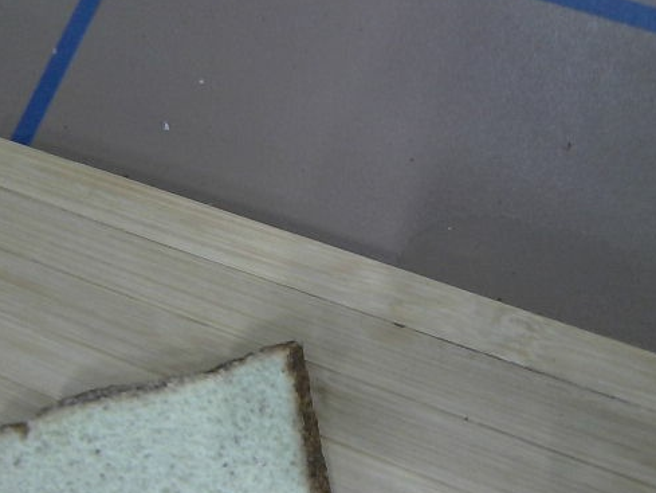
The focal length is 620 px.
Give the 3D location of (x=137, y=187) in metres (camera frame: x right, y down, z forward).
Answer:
(-0.068, -0.021, 0.222)

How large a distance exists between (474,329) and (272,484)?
7.7 centimetres

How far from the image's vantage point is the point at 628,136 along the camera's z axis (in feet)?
0.70

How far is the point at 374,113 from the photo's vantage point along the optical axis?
230 mm

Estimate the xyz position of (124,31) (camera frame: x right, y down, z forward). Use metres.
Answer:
(-0.083, -0.088, 0.253)

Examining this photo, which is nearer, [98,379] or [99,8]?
[98,379]

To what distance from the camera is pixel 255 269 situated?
21.0 cm

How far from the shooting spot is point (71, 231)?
0.22 m

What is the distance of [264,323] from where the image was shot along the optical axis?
20.5 cm

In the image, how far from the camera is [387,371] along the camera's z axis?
0.643ft

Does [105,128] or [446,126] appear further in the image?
[105,128]

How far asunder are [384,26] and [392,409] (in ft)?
0.46

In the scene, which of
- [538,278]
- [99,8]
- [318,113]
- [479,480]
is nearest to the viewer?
[479,480]

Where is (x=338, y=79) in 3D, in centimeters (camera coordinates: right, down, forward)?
(0.4, -6.3, 23.4)

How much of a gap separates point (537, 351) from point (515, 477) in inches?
1.50

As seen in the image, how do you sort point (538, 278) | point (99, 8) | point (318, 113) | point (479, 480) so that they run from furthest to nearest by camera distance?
point (99, 8), point (318, 113), point (538, 278), point (479, 480)

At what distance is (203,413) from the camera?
18.9cm

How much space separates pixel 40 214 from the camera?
227mm

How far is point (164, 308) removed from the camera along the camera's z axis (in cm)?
21.2

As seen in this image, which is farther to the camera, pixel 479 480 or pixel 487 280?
pixel 487 280

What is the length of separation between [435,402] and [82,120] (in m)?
0.17

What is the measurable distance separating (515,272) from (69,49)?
19.8 cm

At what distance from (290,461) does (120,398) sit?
57 millimetres
